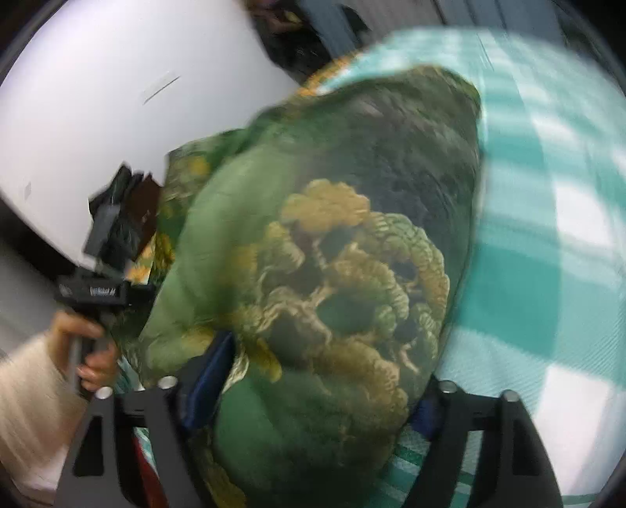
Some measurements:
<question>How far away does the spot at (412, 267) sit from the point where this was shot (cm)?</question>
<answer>8.4 cm</answer>
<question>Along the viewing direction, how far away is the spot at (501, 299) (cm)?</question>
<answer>11.1 cm</answer>
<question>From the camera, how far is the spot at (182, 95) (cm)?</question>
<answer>126.0 cm</answer>
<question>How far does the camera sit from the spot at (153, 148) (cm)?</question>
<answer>128.7 cm</answer>
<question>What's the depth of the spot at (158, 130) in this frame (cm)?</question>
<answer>126.2 cm</answer>
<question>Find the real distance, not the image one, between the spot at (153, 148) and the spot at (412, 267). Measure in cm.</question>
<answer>188.2 cm</answer>
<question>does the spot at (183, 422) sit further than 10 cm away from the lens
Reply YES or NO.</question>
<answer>NO</answer>
